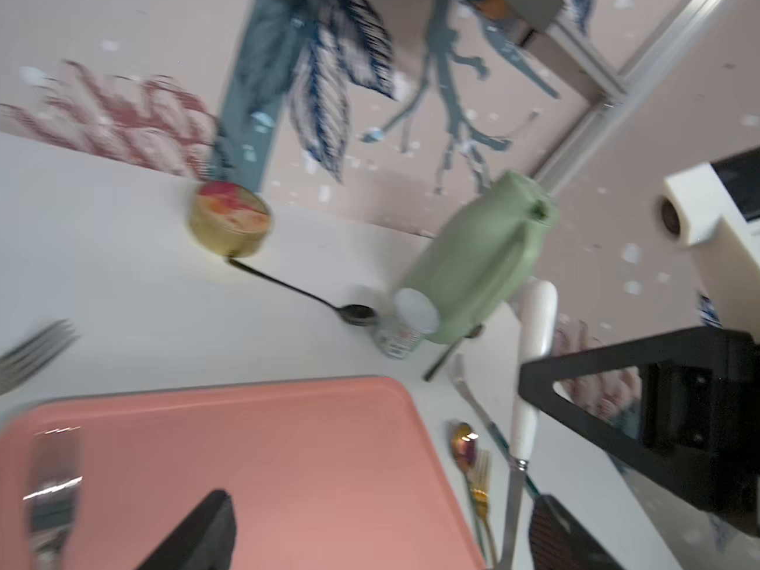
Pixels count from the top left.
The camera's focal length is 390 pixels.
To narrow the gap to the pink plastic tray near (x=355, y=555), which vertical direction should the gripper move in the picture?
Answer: Down.
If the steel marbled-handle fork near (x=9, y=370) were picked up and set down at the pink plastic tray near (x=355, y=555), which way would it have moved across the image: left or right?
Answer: Right.
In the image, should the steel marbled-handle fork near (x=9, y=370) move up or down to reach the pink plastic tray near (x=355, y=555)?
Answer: Down.
